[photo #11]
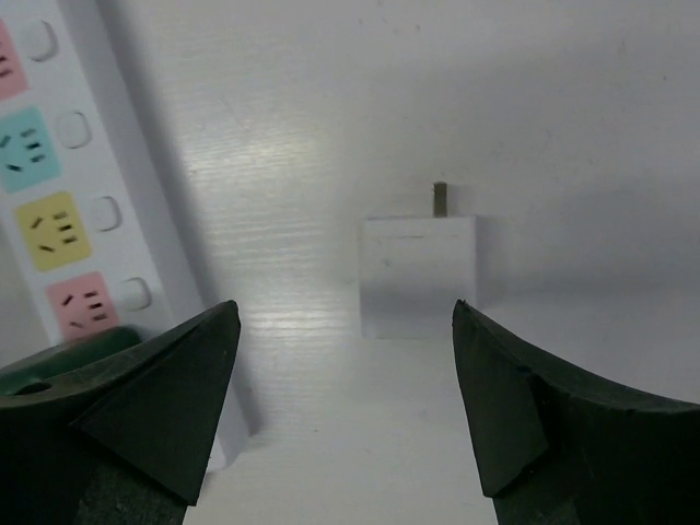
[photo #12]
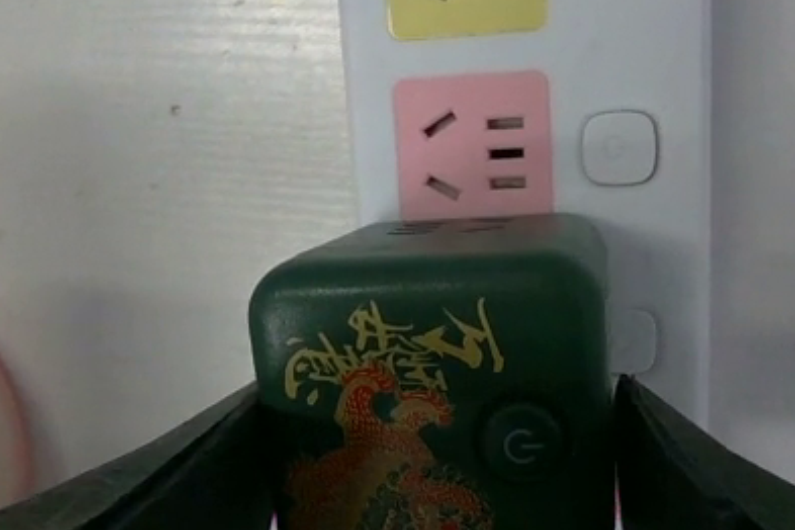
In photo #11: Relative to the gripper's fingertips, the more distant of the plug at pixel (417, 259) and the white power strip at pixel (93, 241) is the white power strip.
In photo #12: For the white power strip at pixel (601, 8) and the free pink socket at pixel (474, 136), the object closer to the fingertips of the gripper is the free pink socket.
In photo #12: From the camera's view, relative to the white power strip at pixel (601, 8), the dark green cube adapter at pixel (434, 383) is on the left.
